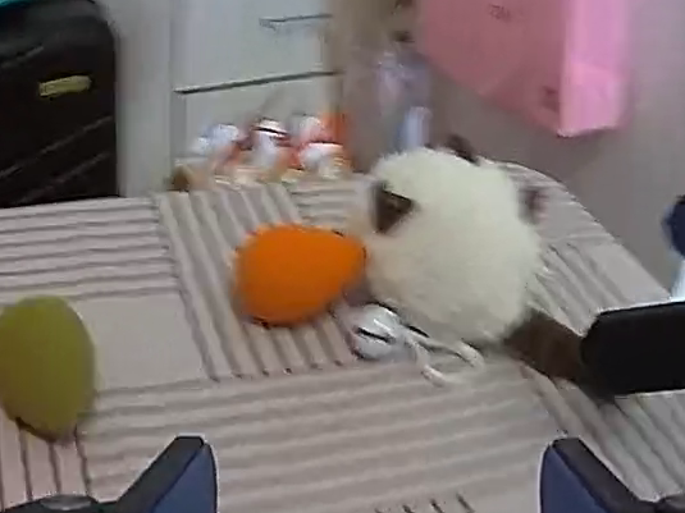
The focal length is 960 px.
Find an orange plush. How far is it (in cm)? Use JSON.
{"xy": [297, 276], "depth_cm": 36.9}
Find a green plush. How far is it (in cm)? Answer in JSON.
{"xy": [41, 366], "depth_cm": 30.6}
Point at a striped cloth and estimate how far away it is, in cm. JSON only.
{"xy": [365, 472], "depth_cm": 32.4}
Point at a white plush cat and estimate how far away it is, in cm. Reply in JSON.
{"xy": [457, 261], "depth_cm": 36.3}
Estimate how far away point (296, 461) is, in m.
0.32
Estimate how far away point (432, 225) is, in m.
0.36
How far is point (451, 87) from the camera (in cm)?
122.7
